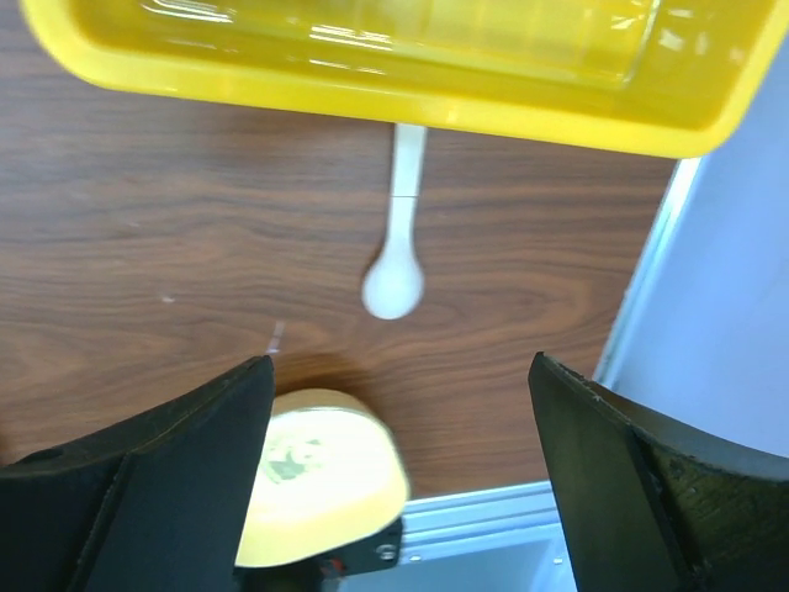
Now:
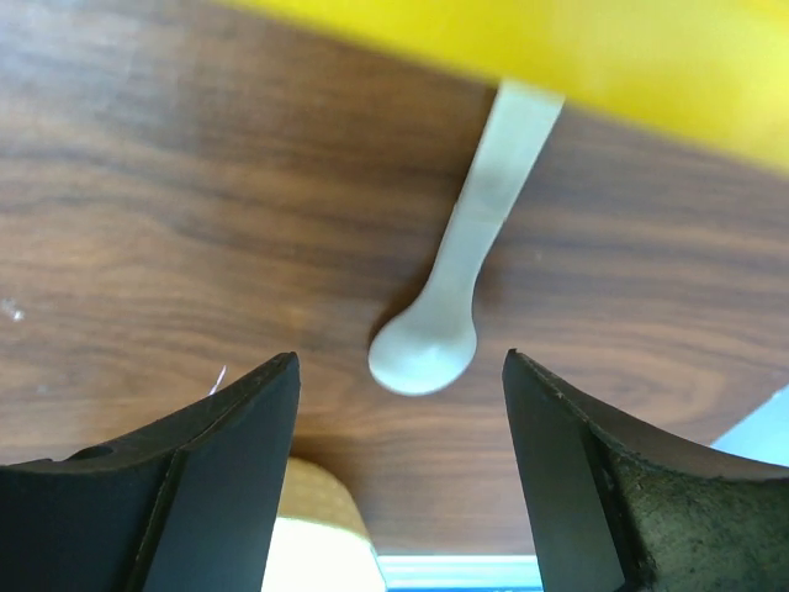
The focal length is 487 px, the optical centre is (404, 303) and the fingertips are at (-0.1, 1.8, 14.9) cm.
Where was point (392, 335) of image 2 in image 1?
[373, 281]
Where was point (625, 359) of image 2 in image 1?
[517, 278]
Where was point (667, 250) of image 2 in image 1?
[509, 202]
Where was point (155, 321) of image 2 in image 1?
[242, 292]
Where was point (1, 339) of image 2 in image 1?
[157, 319]
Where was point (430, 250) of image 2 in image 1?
[383, 223]
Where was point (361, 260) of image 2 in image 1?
[348, 235]
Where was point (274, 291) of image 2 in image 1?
[304, 261]
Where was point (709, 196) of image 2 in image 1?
[518, 168]
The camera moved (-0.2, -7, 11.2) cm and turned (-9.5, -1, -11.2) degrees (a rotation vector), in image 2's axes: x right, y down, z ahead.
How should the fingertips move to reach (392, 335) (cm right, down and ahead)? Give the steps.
In image 1: (373, 281)
Lens distortion: small
With the camera's turn undone = (373, 281) rotated by (9.5, 1, 11.2) degrees = (394, 194)
Shift in y = 194 - 335 = -141 px
Pixels from centre = 194 - 303 = -109 px
Depth = (focal length × move down - pixels from centre × move ahead) / shift = (487 × (-7) - (-109) × 11.2) / (-141) = (-3409 - (-1220.8)) / (-141) = -2188.2 / (-141) = 15.5 cm
Right of the camera = (x - centre x) × depth / focal length = (392 - 404) × 15.5 / 487 = -0.4 cm
Down from the camera = (y - centre y) × depth / focal length = (335 - 303) × 15.5 / 487 = 1.0 cm
Offset = (right, down, depth) - fingertips = (-0.4, 1.0, 15.5) - (-0.1, 1.8, 14.9) = (-0.3, -0.8, 0.6) cm
Is that point where the fingertips would close? maybe
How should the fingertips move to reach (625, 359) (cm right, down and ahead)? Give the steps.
In image 1: (517, 278)
Lens distortion: small
With the camera's turn undone = (517, 278) rotated by (9.5, 1, 11.2) degrees = (539, 220)
Shift in y = 220 - 359 = -139 px
Pixels from centre = 220 - 303 = -83 px
Depth = (focal length × move down - pixels from centre × move ahead) / shift = (487 × (-7) - (-83) × 11.2) / (-139) = (-3409 - (-929.6)) / (-139) = -2479.4 / (-139) = 17.8 cm
Right of the camera = (x - centre x) × depth / focal length = (625 - 404) × 17.8 / 487 = 8.1 cm
Down from the camera = (y - centre y) × depth / focal length = (359 - 303) × 17.8 / 487 = 2.0 cm
Offset = (right, down, depth) - fingertips = (8.1, 2.0, 17.8) - (-0.1, 1.8, 14.9) = (8.2, 0.2, 2.9) cm
Is that point where the fingertips would close? no
